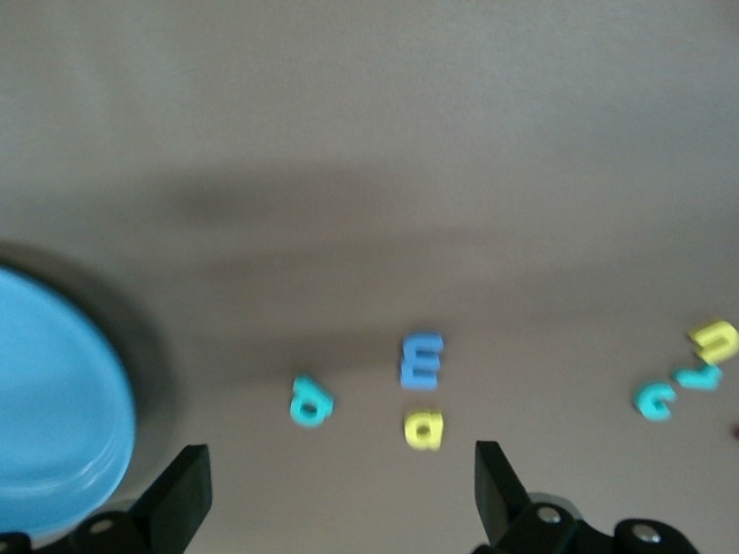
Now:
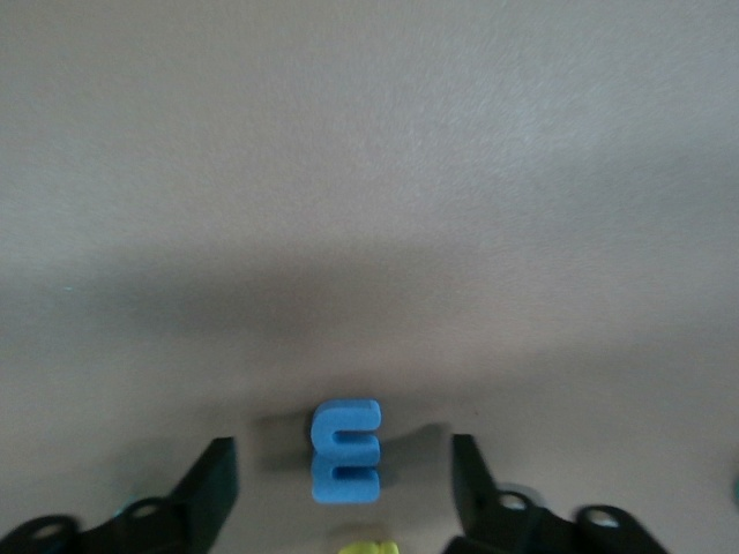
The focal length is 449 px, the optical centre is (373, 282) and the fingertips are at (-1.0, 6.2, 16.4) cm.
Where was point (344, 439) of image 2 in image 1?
[420, 355]
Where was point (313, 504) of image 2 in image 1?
[398, 389]
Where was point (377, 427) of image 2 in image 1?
[440, 350]
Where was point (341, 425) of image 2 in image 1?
[419, 347]
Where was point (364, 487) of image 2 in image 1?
[429, 381]
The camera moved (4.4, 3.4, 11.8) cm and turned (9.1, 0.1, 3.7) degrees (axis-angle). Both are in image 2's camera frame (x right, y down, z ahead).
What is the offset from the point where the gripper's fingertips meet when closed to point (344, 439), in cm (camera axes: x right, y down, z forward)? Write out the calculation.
Same point in image 1: (420, 355)
Lens distortion: small
With the camera's turn undone = (420, 355) rotated by (-9.1, -0.1, -3.7) degrees = (428, 427)
Parallax in x = 428 - 344 = 84 px
Pixels from centre = 428 - 373 = 55 px
Depth = (focal length * move right - pixels from centre * move ahead) / parallax = (449 * 4.4 - 55 * 11.8) / 84 = (1975.6 - 649) / 84 = 1326.6 / 84 = 15.8 cm
Right of the camera = (x - centre x) * depth / focal length = (344 - 373) * 15.8 / 449 = -1.0 cm
Down from the camera = (y - centre y) * depth / focal length = (439 - 282) * 15.8 / 449 = 5.5 cm
From the fingertips = (right, down, depth) - fingertips = (-1.0, 5.5, 15.8) - (-1.0, 6.2, 16.4) = (0.0, -0.7, -0.6) cm
Between the fingers? yes
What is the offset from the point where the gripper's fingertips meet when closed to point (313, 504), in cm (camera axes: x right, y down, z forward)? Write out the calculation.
Same point in image 1: (398, 389)
Lens distortion: small
With the camera's turn undone = (398, 389) rotated by (-9.1, -0.1, -3.7) degrees = (408, 466)
Parallax in x = 408 - 313 = 95 px
Pixels from centre = 408 - 373 = 35 px
Depth = (focal length * move right - pixels from centre * move ahead) / parallax = (449 * 4.4 - 35 * 11.8) / 95 = (1975.6 - 413) / 95 = 1562.6 / 95 = 16.4 cm
Right of the camera = (x - centre x) * depth / focal length = (313 - 373) * 16.4 / 449 = -2.2 cm
Down from the camera = (y - centre y) * depth / focal length = (504 - 282) * 16.4 / 449 = 8.1 cm
From the fingertips = (right, down, depth) - fingertips = (-2.2, 8.1, 16.4) - (-1.0, 6.2, 16.4) = (-1.2, 1.9, 0.0) cm
Between the fingers? no
